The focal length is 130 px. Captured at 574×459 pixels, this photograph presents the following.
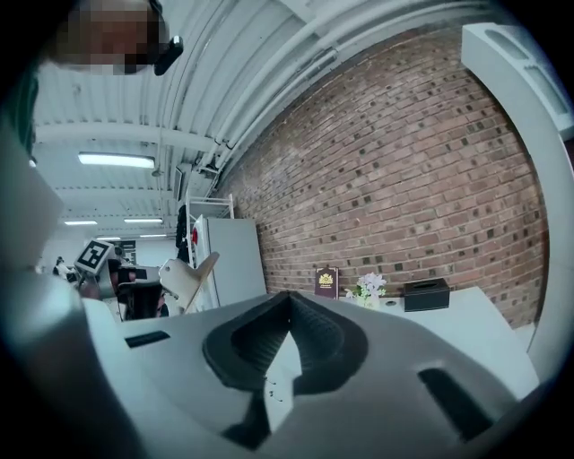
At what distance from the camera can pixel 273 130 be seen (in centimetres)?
129.3

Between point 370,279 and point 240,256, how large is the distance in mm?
1049

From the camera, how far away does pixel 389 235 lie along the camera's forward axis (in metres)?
0.638

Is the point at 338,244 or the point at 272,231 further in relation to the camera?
the point at 272,231

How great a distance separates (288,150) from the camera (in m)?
1.142

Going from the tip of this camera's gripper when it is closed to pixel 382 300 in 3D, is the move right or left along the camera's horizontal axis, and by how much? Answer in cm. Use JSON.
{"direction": "right", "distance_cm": 52.2}

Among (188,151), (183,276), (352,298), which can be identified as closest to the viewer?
(183,276)

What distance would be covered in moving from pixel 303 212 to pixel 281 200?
282 millimetres

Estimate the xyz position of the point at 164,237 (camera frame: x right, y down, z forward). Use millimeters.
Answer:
(-4063, 371, 3498)

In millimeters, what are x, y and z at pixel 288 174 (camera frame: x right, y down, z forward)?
(-6, -455, 1150)

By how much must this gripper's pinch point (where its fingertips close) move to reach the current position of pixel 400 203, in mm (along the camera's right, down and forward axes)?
(595, -169, 486)

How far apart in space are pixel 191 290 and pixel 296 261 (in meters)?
0.966

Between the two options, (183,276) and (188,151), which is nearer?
(183,276)

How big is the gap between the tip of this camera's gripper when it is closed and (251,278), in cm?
124.8

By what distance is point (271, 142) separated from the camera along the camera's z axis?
1309 mm

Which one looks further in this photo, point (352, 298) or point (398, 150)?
point (352, 298)

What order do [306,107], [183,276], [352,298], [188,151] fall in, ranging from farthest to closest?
[188,151] > [306,107] > [352,298] > [183,276]

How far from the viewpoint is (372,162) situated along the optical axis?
2.222 ft

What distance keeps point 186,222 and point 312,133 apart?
1716 mm

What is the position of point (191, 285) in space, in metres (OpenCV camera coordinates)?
(-0.165, 0.101, 0.189)

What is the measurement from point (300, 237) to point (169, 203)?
13.187ft

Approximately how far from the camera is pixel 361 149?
711 millimetres

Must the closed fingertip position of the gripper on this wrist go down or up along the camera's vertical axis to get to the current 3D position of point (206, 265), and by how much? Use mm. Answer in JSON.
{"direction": "down", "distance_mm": 26}

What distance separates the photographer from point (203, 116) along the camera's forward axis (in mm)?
1295

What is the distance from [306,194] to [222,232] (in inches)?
30.98

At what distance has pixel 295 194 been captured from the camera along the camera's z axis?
3.603 ft

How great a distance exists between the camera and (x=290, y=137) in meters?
1.120
